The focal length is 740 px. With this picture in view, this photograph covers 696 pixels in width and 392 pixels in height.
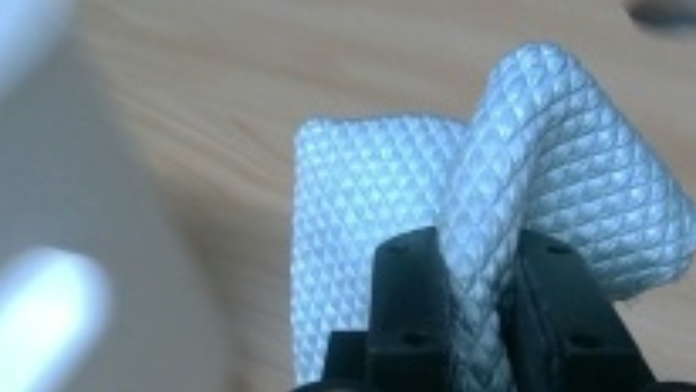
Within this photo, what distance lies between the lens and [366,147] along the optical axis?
11.2 centimetres

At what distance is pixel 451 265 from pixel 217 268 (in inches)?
8.56

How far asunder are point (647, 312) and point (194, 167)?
0.699 feet

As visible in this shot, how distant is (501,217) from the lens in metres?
0.097

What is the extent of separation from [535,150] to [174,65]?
0.354m

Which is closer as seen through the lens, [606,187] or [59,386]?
[606,187]

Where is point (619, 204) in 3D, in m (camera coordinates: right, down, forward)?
(0.042, 0.001, 0.110)

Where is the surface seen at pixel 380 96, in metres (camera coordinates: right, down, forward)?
(0.016, -0.048, 0.364)

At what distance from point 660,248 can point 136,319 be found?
0.142 m

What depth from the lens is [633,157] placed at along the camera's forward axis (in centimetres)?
10.9

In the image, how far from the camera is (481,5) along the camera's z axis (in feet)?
1.332

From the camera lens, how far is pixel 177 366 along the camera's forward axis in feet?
0.729

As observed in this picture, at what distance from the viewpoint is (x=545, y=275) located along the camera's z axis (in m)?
0.088

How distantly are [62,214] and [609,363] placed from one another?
5.49 inches

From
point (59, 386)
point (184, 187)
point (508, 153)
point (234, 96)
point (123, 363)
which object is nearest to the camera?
point (508, 153)

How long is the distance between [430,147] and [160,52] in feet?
1.176

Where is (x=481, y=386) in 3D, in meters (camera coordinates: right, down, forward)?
(0.016, 0.023, 0.086)

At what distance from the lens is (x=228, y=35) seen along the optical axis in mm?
438

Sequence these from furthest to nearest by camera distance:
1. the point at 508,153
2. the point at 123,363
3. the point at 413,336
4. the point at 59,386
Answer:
1. the point at 123,363
2. the point at 59,386
3. the point at 508,153
4. the point at 413,336

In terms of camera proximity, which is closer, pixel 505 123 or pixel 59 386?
pixel 505 123

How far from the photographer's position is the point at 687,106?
1.022 ft

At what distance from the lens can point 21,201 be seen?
16.5 centimetres

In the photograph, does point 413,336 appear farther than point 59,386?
No
